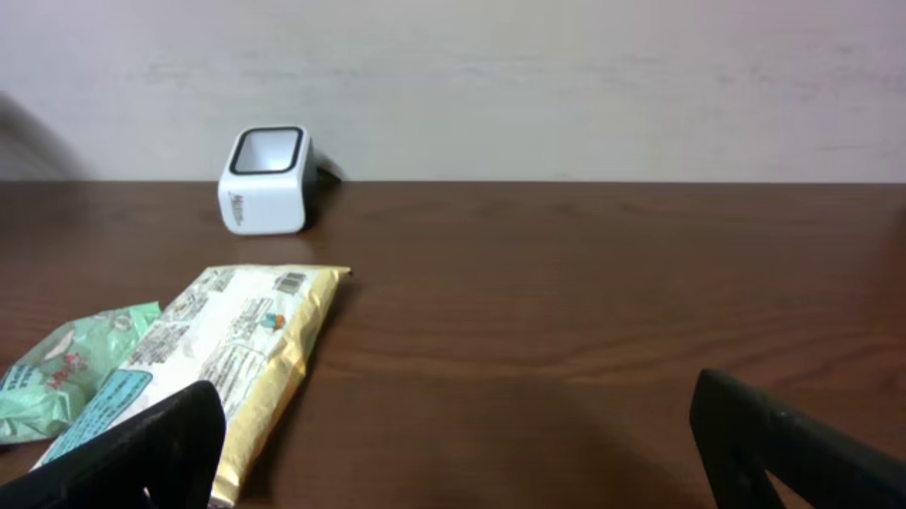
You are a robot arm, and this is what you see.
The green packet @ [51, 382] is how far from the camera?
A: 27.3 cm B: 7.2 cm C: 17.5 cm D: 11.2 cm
A
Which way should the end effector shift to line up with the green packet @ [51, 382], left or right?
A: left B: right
A
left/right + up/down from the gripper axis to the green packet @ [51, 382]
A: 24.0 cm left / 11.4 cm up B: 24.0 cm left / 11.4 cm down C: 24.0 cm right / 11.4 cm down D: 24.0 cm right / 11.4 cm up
B
